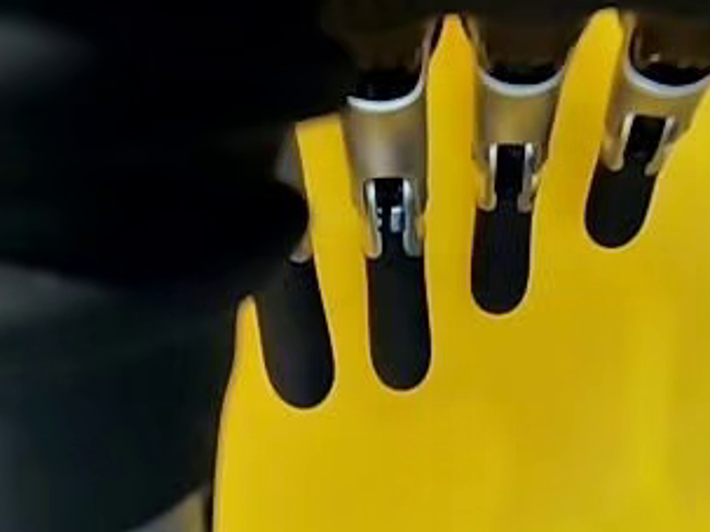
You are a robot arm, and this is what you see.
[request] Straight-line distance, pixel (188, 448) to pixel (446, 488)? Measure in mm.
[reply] Looks like 138 mm.
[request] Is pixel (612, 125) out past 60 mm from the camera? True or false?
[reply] True
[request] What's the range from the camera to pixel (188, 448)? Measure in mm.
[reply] 67 mm from the camera.
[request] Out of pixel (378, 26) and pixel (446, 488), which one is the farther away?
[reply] Pixel (446, 488) is further away.
